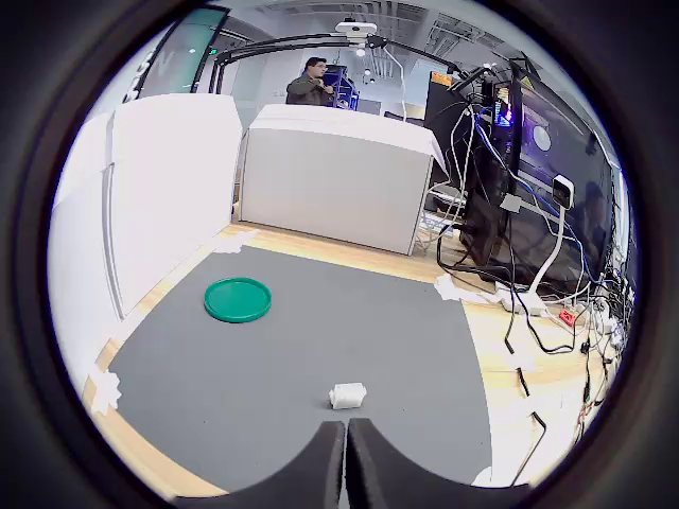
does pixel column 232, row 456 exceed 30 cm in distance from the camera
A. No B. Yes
A. No
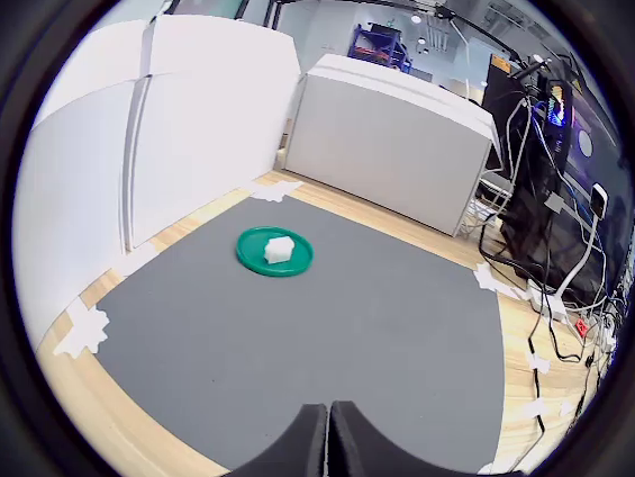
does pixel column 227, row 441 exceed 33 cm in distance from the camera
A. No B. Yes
A. No
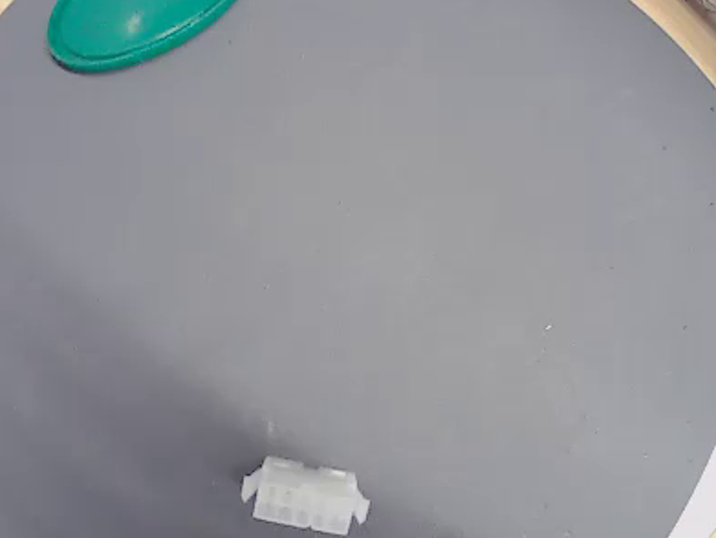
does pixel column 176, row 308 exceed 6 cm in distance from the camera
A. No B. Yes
B. Yes
